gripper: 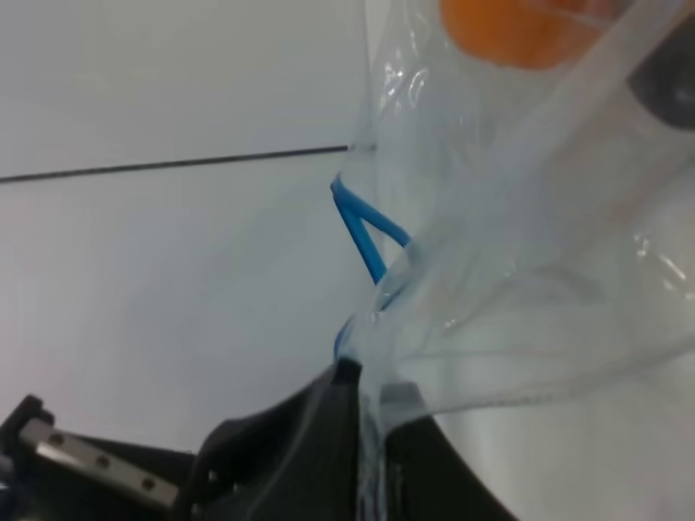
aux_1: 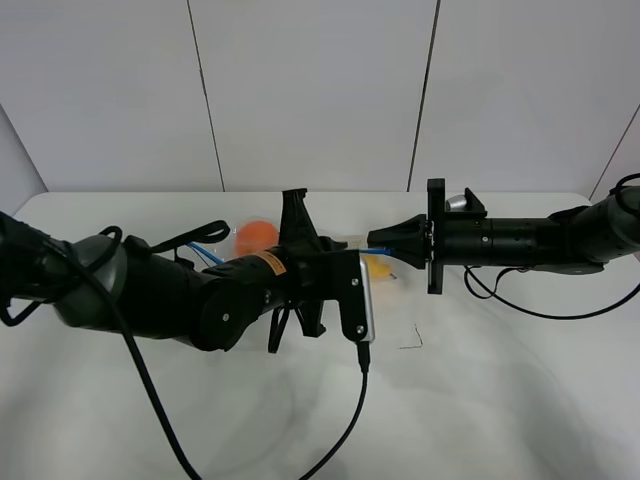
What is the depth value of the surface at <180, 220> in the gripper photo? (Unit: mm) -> That's 579 mm.
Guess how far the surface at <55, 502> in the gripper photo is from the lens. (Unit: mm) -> The depth is 83 mm.
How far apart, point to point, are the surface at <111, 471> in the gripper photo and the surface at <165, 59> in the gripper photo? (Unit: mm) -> Just about 516 mm.
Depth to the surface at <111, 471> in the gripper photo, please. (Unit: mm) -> I'd estimate 94 mm.
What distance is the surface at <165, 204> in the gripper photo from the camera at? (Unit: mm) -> About 580 mm from the camera.
